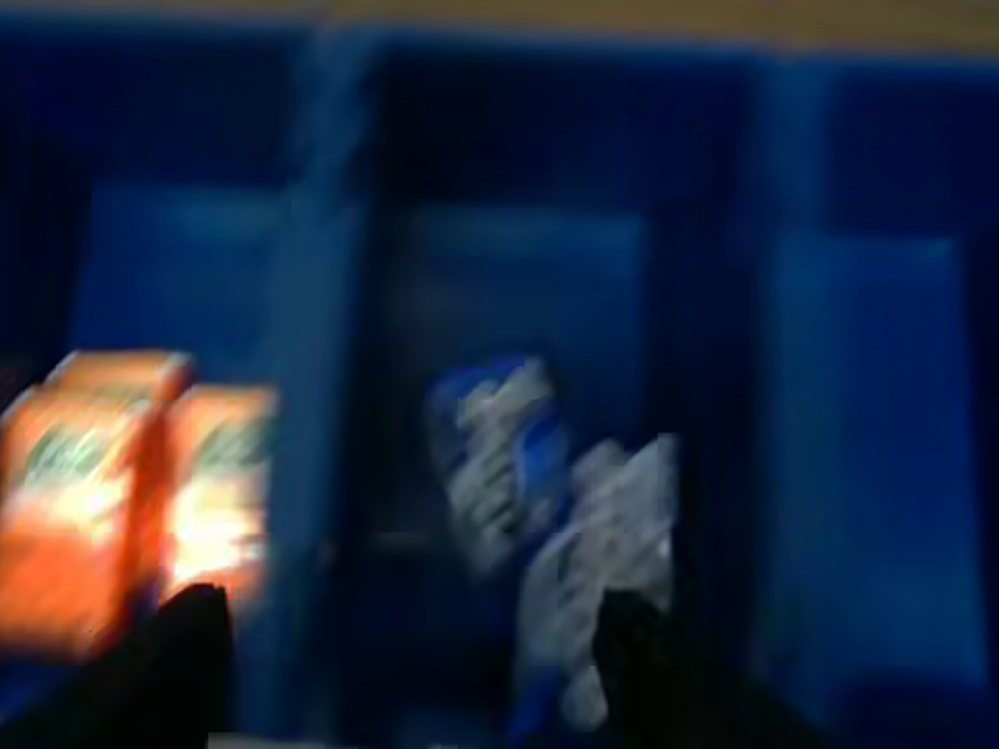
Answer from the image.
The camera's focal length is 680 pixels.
**How far away along the pointing direction is the blue three-compartment tray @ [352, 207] from the gripper fingertips?**
approximately 0.070 m

**To get my fingers lined up with the blue three-compartment tray, which way and how far do I move sideways?**
left by 0.016 m

